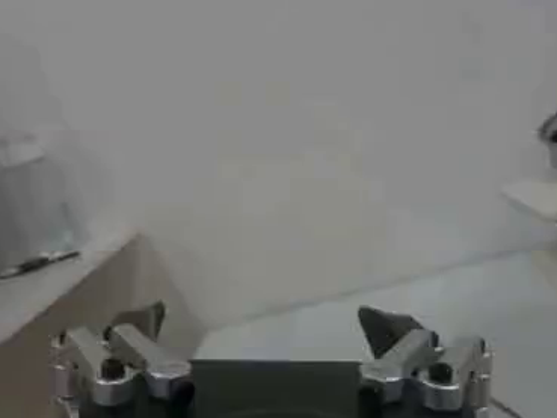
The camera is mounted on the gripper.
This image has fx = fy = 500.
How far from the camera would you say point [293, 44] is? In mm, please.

699 mm

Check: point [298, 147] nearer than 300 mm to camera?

no

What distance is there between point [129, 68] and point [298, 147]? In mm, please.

286 mm

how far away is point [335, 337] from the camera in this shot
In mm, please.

687 mm

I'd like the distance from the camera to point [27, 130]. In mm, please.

794 mm

